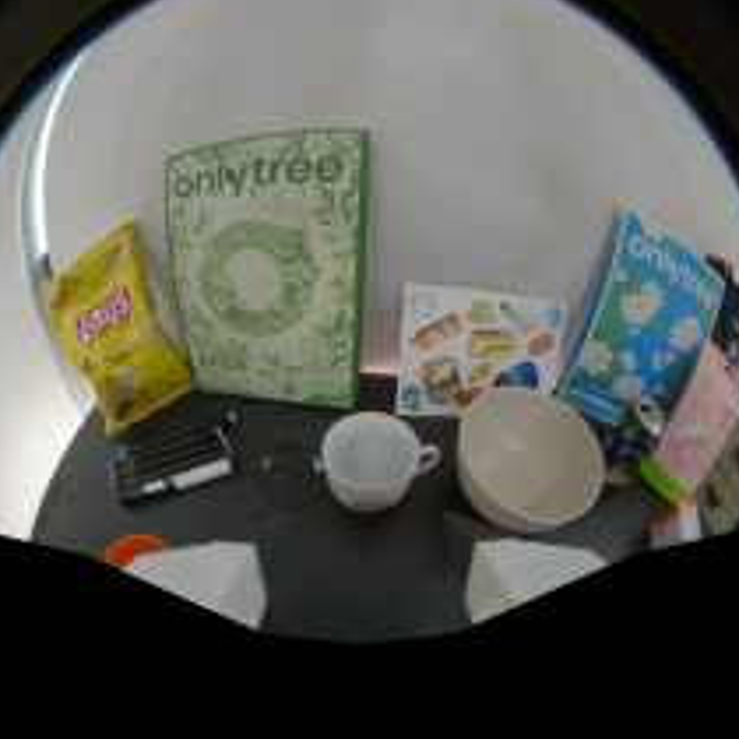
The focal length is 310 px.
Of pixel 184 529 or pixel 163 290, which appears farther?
pixel 163 290

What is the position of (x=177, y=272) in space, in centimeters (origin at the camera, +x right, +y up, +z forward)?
(-20.3, 10.3, 26.9)

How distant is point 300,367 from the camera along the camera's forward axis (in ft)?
1.050

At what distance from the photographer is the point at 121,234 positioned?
0.788ft

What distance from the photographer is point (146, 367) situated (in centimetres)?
28.7

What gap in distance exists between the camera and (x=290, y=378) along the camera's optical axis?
328 mm

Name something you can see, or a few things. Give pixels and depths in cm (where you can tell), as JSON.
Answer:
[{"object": "white cup", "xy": [374, 459], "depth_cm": 28.1}, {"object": "small picture card", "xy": [476, 346], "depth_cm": 32.3}, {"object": "green onlytree box", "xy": [269, 262], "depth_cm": 26.0}, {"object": "blue onlytree box", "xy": [642, 325]}, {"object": "larger cream bowl", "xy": [529, 459], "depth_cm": 28.5}, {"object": "dark table", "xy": [388, 578], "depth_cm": 20.6}]

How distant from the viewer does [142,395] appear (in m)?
0.296

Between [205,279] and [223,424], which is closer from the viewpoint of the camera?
[205,279]

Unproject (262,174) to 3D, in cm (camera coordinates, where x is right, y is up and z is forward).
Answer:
(-9.1, 17.0, 21.5)

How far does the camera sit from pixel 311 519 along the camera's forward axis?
24.6 centimetres

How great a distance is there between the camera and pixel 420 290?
30.3 centimetres

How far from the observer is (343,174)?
0.706 ft

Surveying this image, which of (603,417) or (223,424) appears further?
(603,417)

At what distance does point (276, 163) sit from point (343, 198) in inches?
2.70

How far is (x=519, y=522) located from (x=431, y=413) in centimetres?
17.6

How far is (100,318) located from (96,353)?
44mm

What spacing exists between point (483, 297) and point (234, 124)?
312 mm
